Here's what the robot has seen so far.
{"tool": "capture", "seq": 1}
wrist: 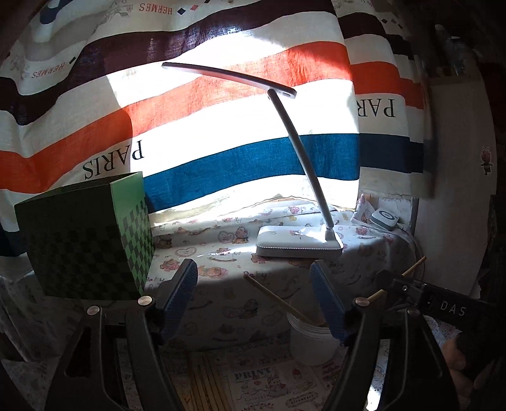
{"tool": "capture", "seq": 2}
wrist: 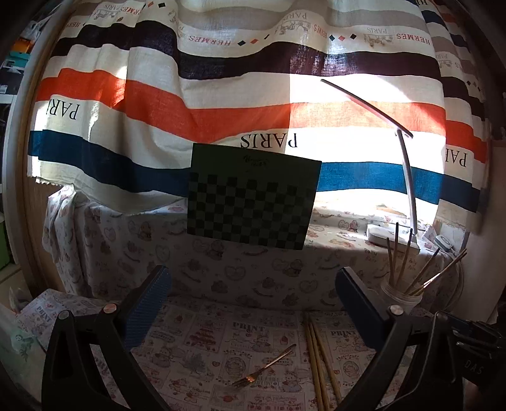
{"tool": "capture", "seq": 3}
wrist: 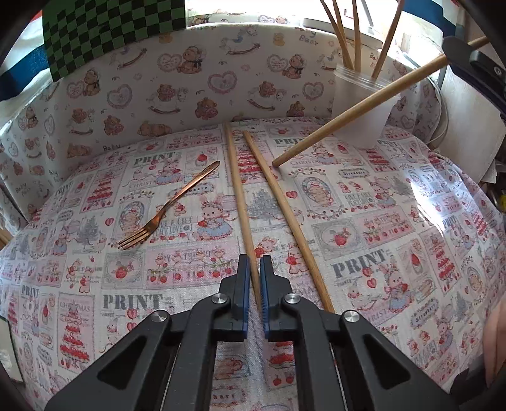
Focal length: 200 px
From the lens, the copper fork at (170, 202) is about 160 mm away.
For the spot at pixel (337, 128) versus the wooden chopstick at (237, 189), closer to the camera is the spot at pixel (337, 128).
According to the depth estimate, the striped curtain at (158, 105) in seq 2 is 258 mm from the camera.
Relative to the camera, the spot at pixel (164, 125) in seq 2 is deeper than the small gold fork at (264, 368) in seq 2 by 77 mm.
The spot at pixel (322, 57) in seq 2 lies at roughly 313 mm from the camera.
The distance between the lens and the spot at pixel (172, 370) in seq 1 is 204 mm.
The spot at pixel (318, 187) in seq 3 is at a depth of 180 mm.
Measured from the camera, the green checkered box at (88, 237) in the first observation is 144 mm away.
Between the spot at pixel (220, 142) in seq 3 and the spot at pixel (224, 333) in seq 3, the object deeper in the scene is the spot at pixel (220, 142) in seq 3.
